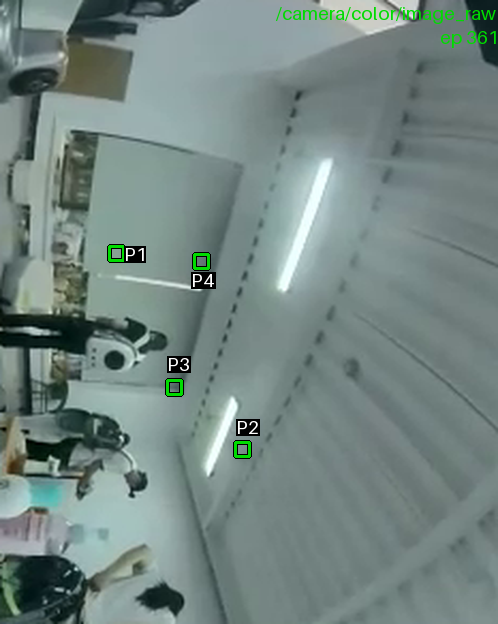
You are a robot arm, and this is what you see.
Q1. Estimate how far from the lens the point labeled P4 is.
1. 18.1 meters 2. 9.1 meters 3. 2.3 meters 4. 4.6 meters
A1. 4

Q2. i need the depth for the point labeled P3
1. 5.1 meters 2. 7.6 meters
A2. 1

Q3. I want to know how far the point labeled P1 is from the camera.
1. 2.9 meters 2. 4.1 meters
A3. 2

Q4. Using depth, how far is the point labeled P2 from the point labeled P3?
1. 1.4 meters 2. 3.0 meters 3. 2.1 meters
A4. 3

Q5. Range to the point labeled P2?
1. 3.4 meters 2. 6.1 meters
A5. 1

